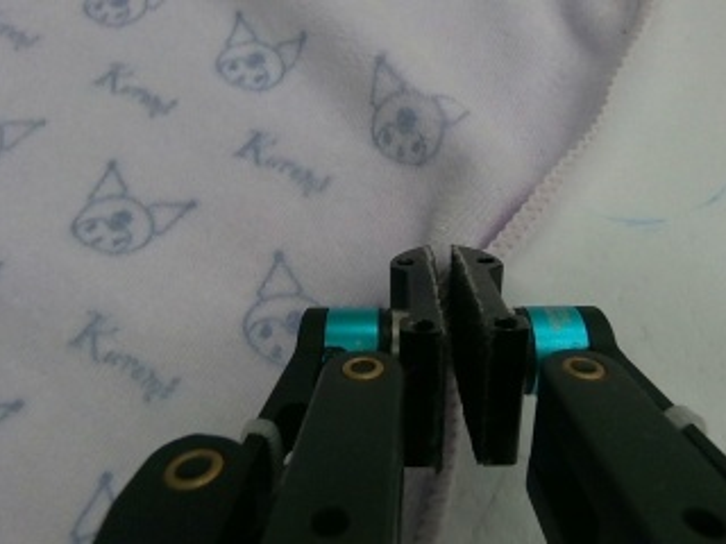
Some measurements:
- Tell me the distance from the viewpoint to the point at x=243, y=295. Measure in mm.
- About 118 mm.
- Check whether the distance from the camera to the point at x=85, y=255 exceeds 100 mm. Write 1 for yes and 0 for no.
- 1
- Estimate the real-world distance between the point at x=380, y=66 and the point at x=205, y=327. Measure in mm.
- About 87 mm.
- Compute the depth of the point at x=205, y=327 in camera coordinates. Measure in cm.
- About 12 cm.
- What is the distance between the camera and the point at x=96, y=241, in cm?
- About 13 cm.
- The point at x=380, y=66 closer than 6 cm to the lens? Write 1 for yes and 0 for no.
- 0
